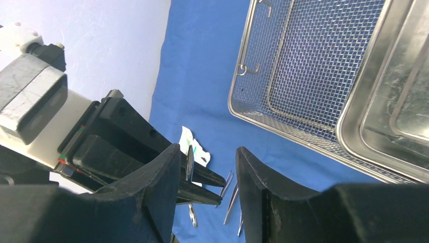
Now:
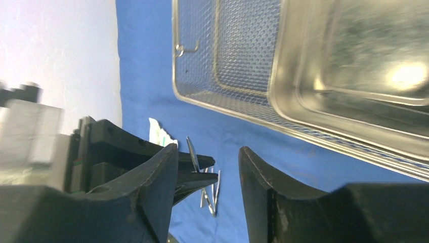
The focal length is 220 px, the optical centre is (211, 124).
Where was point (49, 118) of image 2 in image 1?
moved
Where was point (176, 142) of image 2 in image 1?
[208, 153]
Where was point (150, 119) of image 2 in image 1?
[183, 127]
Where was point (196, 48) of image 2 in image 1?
[256, 71]
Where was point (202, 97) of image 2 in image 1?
[254, 116]
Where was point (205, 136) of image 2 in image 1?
hidden
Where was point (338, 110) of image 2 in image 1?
[404, 156]
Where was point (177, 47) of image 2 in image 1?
[241, 66]
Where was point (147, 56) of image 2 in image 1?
[194, 67]
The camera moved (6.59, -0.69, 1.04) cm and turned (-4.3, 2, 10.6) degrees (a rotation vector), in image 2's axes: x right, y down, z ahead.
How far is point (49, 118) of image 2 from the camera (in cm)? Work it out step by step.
Same point in image 1: it moved, so can't triangulate
Estimated depth ≈ 11.9 cm
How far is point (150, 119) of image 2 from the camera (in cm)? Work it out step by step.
Same point in image 1: (183, 127)
Lens distortion: small
Without the rotation = (183, 127) rotated by (4.3, -2, -10.6) degrees = (175, 116)
Shift in x = 175 - 150 = 25 px
Pixels from centre = 175 - 211 = -36 px
Depth = (focal length * move right - pixels from centre * move ahead) / shift = (220 * 6.59 - (-36) * 1.04) / 25 = (1449.8 - (-37.44)) / 25 = 1487.24 / 25 = 59.5 cm
